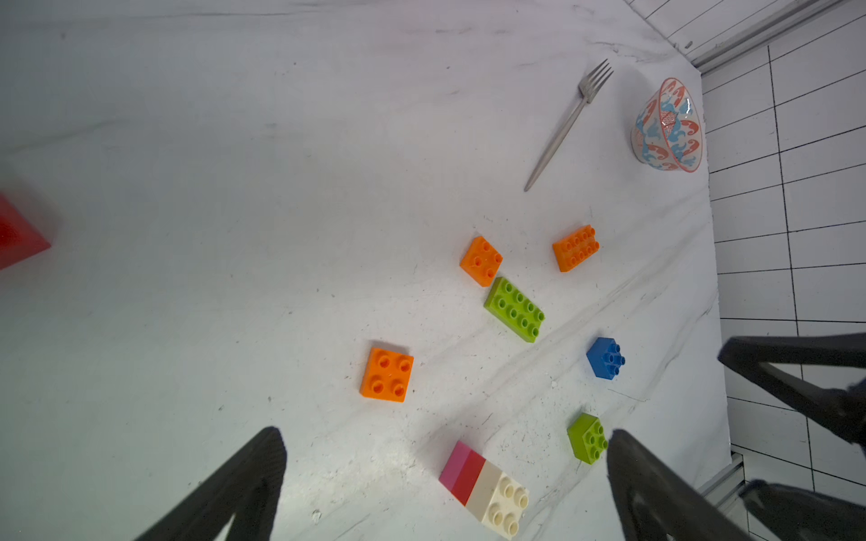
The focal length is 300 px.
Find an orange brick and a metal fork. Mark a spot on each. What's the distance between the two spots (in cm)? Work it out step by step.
Orange brick: at (389, 367), depth ≈ 21.8 cm
Metal fork: at (596, 77), depth ≈ 39.6 cm
Gap across the image ≈ 38.3 cm
Depth gap = 39.6 - 21.8 = 17.8 cm
Straight-line distance = sqrt(gap across the image^2 + depth gap^2) = sqrt(38.3^2 + 17.8^2) = 42.2 cm
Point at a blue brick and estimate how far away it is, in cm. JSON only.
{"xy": [605, 359], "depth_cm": 33.7}
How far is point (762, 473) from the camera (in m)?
0.530
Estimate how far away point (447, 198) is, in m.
0.267
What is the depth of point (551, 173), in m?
0.344
